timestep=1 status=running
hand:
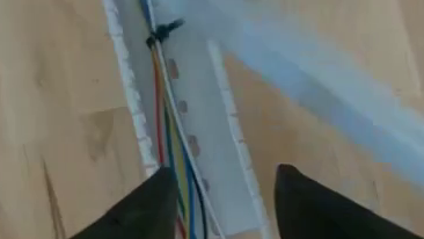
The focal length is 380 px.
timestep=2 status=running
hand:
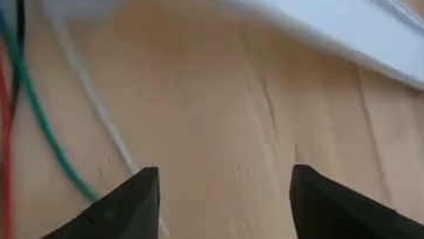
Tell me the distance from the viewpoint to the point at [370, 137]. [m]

Depth: 0.239 m.

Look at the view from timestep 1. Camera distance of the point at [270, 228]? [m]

I'd say 0.233 m.

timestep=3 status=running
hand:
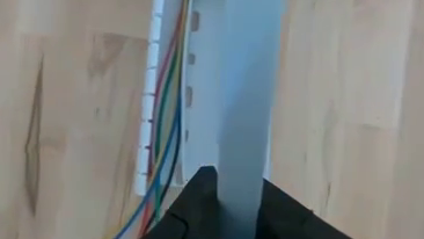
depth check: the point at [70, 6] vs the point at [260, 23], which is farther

The point at [70, 6] is deeper.

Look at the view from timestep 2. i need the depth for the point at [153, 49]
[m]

The point at [153, 49] sits about 0.154 m away.

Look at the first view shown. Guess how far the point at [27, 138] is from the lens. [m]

The point at [27, 138] sits about 0.234 m away.

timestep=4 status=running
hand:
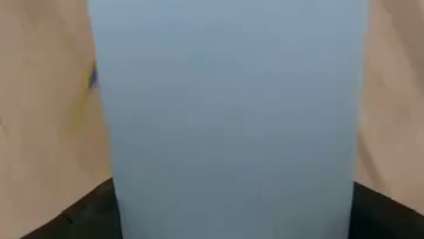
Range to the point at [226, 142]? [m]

Approximately 0.071 m.

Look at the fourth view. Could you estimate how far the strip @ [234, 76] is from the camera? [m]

Estimated at 0.068 m.

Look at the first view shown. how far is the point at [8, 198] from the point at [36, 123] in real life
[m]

Around 0.050 m.

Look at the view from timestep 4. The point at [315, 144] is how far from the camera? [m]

The depth is 0.072 m.

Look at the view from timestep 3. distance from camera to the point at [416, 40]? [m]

It's about 0.273 m away.

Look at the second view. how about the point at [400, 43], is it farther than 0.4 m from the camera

No.

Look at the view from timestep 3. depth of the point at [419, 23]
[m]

0.274 m or so.

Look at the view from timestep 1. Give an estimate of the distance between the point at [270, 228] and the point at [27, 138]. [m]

approx 0.164 m

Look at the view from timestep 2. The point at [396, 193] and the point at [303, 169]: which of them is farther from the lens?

The point at [396, 193], I'd say.

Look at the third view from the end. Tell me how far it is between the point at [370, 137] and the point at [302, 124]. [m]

Just about 0.063 m.

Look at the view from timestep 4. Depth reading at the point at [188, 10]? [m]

Maybe 0.064 m.

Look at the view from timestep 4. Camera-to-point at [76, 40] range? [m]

The depth is 0.196 m.

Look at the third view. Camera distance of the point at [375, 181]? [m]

The depth is 0.264 m.

